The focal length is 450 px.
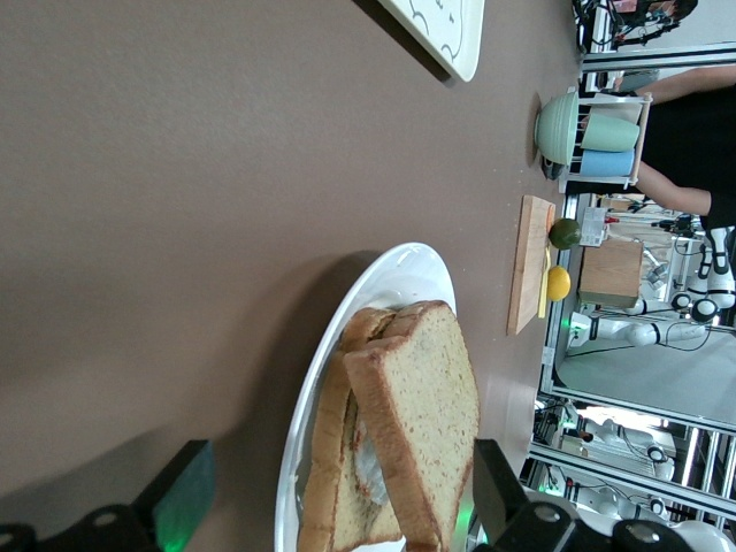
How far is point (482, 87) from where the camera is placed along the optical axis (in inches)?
17.95

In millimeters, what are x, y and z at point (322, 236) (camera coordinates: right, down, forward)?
(-26, -24, 236)

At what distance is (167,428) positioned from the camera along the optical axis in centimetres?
16.2

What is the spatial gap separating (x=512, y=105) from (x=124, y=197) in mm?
551

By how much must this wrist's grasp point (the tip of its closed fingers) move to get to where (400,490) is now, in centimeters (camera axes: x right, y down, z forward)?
(2.4, 3.6, 4.3)

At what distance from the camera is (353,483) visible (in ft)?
0.73

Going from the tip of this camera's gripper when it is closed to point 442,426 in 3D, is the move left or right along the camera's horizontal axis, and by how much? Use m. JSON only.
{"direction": "right", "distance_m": 0.050}

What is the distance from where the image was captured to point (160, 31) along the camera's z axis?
0.14 metres

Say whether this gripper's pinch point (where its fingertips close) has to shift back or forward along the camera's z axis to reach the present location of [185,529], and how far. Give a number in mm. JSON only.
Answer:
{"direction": "back", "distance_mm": 35}

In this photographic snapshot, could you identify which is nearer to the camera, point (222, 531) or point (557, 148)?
point (222, 531)

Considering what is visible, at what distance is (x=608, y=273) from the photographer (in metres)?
2.76

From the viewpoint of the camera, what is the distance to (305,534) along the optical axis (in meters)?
0.20

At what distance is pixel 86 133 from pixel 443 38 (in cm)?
28.4

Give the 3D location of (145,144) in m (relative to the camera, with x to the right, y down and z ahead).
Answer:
(-0.072, -0.044, 0.141)

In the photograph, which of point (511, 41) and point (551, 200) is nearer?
point (511, 41)

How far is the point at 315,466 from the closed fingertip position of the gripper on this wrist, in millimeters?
55

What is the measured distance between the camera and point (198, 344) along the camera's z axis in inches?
6.70

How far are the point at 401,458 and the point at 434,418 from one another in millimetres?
43

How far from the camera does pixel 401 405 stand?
0.696ft

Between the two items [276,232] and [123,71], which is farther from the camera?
[276,232]

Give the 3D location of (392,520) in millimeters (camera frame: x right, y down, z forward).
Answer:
(13, 146, 270)

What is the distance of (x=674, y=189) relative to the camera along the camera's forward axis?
141.9 cm

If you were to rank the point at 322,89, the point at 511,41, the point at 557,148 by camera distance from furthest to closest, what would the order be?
the point at 557,148
the point at 511,41
the point at 322,89

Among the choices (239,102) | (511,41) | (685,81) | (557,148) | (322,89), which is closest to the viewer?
(239,102)

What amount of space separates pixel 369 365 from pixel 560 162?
69.2 cm

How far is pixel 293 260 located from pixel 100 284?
94 millimetres

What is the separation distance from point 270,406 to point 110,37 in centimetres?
16.0
